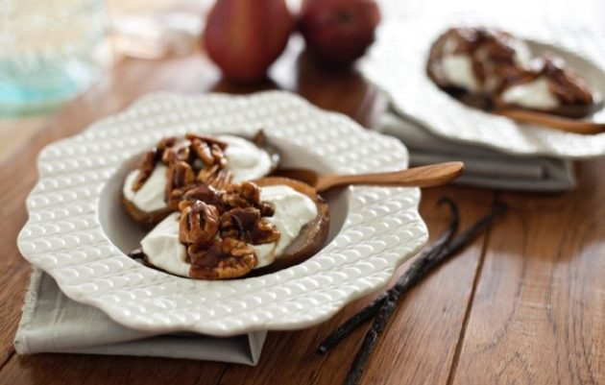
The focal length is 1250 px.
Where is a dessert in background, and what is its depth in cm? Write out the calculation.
Position in the image: (505, 73)
Opposite edges: (430, 52), (597, 104)
Size in pixels = sqrt((597 - 430)**2 + (104 - 52)**2) = 175 px
Physical size ~ 13.2 cm
Distance = focal length * physical size / size in pixels = 1250 * 13.2 / 175 = 94.3 cm
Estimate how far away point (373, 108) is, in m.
0.981
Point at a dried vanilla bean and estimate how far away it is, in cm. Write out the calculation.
Position in the image: (401, 282)
Opposite edges: (321, 353), (459, 217)
Size in pixels = sqrt((459 - 321)**2 + (353 - 217)**2) = 194 px
Physical size ~ 11.9 cm
Distance = focal length * physical size / size in pixels = 1250 * 11.9 / 194 = 76.7 cm
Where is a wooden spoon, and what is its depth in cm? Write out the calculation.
Position in the image: (380, 179)
Opposite edges: (277, 173), (459, 175)
Size in pixels = sqrt((459 - 277)**2 + (175 - 173)**2) = 182 px
Physical size ~ 11.1 cm
Distance = focal length * physical size / size in pixels = 1250 * 11.1 / 182 = 76.2 cm
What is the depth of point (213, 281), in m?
0.692
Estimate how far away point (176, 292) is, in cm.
68.3
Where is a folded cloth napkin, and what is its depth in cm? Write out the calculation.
Position in the image: (110, 336)
Opposite edges: (22, 317), (258, 357)
Size in pixels = sqrt((258 - 22)**2 + (357 - 317)**2) = 239 px
Physical size ~ 13.4 cm
Distance = focal length * physical size / size in pixels = 1250 * 13.4 / 239 = 70.1 cm
